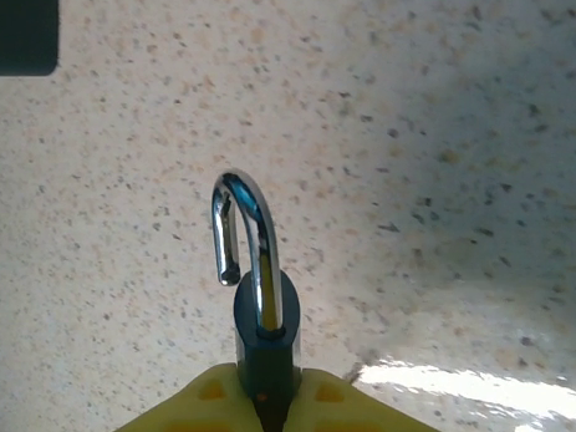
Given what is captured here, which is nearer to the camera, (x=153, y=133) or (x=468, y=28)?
(x=468, y=28)

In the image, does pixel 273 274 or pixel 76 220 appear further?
pixel 76 220

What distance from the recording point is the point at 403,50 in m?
0.107

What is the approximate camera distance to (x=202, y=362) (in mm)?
183

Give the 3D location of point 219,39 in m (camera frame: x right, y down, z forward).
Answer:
(-0.020, -0.052, 0.141)

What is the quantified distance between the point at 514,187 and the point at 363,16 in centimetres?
5.0

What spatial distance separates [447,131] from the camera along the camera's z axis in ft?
0.345

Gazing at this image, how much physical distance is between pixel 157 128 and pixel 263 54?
55 mm

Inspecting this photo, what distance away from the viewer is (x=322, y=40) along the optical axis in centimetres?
12.0

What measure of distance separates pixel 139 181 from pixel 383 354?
0.361 feet

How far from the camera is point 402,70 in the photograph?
109 millimetres

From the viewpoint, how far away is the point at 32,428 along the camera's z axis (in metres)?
0.339

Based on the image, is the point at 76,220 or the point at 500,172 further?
the point at 76,220

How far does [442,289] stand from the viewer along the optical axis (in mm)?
114

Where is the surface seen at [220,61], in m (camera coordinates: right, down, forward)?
(-0.020, -0.046, 0.143)

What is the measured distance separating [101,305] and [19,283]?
0.334ft

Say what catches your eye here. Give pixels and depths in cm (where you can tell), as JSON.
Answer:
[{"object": "shackle", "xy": [250, 223]}, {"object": "padlock", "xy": [266, 330], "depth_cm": 7.6}]

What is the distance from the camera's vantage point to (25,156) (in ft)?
0.810
